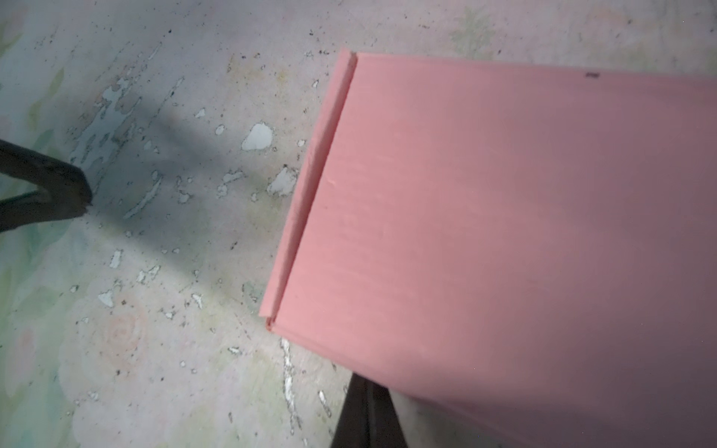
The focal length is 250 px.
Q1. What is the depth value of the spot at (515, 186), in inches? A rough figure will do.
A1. Roughly 3 in from the viewpoint.

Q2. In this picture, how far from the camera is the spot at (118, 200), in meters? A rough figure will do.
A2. Somewhere near 0.18 m.

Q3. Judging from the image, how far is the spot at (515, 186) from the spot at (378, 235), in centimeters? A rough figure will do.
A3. Just about 5 cm.

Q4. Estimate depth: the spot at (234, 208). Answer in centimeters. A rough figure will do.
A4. Roughly 15 cm.

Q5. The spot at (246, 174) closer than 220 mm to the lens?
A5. yes

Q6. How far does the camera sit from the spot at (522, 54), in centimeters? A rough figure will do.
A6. Approximately 12 cm.

